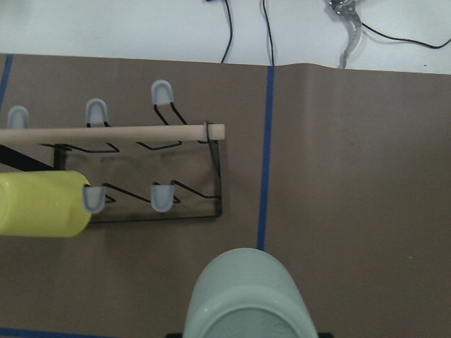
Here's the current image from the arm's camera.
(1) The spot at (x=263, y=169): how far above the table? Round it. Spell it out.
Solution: Zero centimetres.
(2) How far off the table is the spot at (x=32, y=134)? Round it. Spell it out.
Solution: Eighteen centimetres.
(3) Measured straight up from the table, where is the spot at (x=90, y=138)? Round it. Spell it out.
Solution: Eighteen centimetres.
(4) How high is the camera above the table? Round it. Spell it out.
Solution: Forty-five centimetres.
